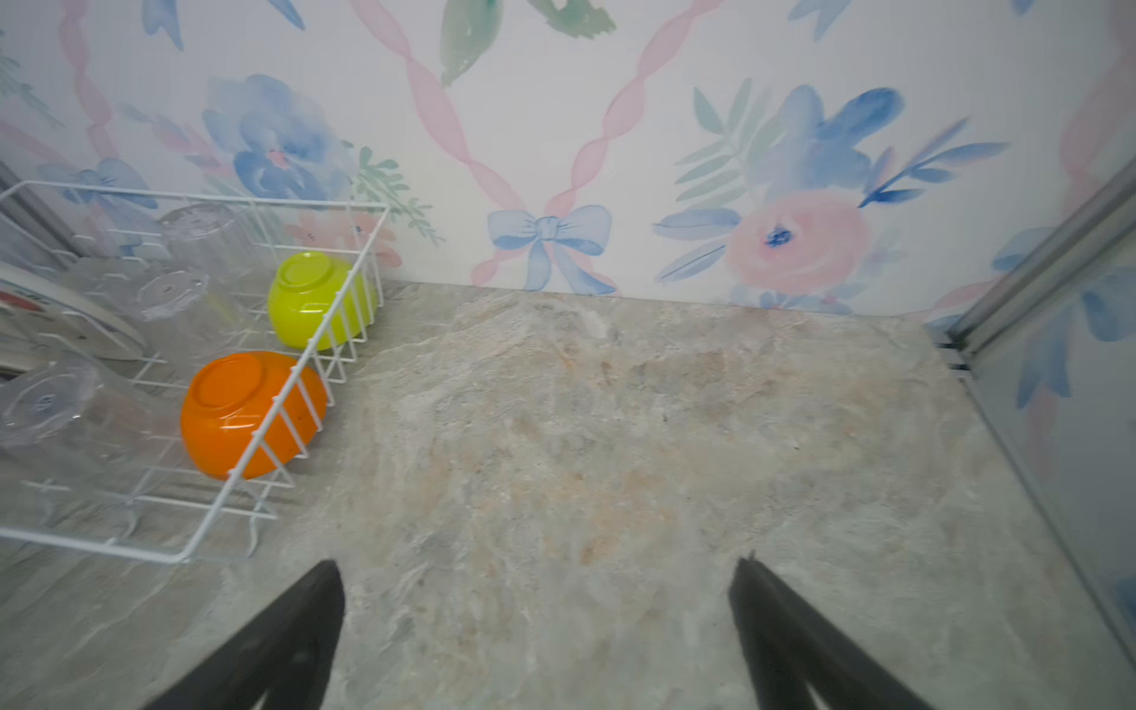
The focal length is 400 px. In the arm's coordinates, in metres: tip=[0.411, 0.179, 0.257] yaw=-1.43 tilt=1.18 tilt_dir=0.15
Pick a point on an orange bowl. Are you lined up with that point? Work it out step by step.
Orange bowl: pixel (246, 412)
Where the gripper would land if it went straight down: (536, 673)
Offset right in the image: about -0.235 m
Offset up in the image: about 0.159 m
Image right, in the arm's axes = (cos(yaw), sin(yaw)) = (cos(-1.43), sin(-1.43)) = (0.140, -0.990)
Image up, in the arm's axes = (-sin(yaw), cos(yaw)) = (0.990, 0.140)
Move = offset right * image right + offset up * image up = -0.235 * (0.140, -0.990) + 0.159 * (0.990, 0.140) = (0.125, 0.255) m
Goal = tip + move = (0.411, 0.179) + (0.125, 0.255) = (0.536, 0.434) m
Length of the move = sqrt(0.125^2 + 0.255^2) = 0.284 m
Lined up (within 0.02 m)? 0.284 >= 0.02, so no
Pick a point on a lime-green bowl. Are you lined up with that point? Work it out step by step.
Lime-green bowl: pixel (314, 297)
Where the gripper would land if it went straight down: (536, 673)
Offset right in the image: about -0.222 m
Offset up in the image: about 0.283 m
Image right, in the arm's axes = (cos(yaw), sin(yaw)) = (cos(-1.43), sin(-1.43)) = (0.140, -0.990)
Image up, in the arm's axes = (-sin(yaw), cos(yaw)) = (0.990, 0.140)
Move = offset right * image right + offset up * image up = -0.222 * (0.140, -0.990) + 0.283 * (0.990, 0.140) = (0.249, 0.259) m
Goal = tip + move = (0.411, 0.179) + (0.249, 0.259) = (0.660, 0.438) m
Length of the move = sqrt(0.249^2 + 0.259^2) = 0.359 m
Lined up (within 0.02 m)? 0.359 >= 0.02, so no
